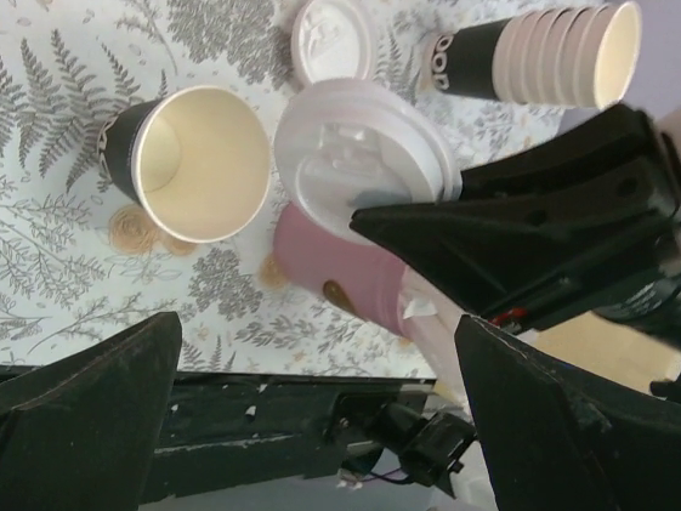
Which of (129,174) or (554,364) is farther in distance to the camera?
(129,174)

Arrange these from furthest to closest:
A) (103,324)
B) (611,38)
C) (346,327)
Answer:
1. (346,327)
2. (611,38)
3. (103,324)

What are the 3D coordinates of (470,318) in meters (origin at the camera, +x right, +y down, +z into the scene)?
(0.038, 0.019, 0.142)

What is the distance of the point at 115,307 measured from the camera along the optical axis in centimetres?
36.4

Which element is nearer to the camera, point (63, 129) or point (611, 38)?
point (63, 129)

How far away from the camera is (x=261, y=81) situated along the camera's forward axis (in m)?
0.41

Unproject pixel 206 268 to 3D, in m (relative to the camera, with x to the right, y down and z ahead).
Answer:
(-0.117, 0.012, 0.413)

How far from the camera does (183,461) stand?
0.45 m

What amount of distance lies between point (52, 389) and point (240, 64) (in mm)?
356

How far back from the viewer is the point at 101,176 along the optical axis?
33.5 cm

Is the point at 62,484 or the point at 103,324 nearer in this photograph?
the point at 62,484

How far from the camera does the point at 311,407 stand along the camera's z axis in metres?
0.56

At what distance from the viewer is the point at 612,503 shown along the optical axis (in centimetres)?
7.2

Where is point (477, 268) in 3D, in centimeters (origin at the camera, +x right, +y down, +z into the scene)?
(6.3, 0.6, 22.2)

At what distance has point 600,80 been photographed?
419mm

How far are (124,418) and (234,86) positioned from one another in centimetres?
33.5

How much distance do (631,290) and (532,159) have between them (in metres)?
0.07

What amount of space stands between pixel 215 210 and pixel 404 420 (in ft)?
1.39

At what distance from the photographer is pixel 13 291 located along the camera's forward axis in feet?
1.02

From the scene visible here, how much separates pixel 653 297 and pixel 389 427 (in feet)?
1.50

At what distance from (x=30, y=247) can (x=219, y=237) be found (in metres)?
0.14

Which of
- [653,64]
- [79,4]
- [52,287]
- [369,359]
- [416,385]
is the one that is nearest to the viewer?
[79,4]

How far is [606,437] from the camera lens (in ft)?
0.24
